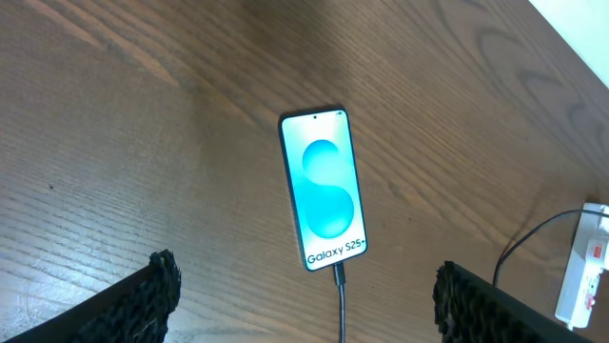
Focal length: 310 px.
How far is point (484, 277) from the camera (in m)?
0.432
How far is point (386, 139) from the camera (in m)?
0.352
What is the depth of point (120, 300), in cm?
7.2
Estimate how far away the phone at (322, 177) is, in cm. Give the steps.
Actual size ≈ 15.8 cm
Edges: (311, 110), (336, 262)
Size in pixels = √((336 − 311)² + (262 − 110)²) = 154 px
Distance = focal length × actual size / size in pixels = 310 × 15.8 / 154 = 31.8 cm
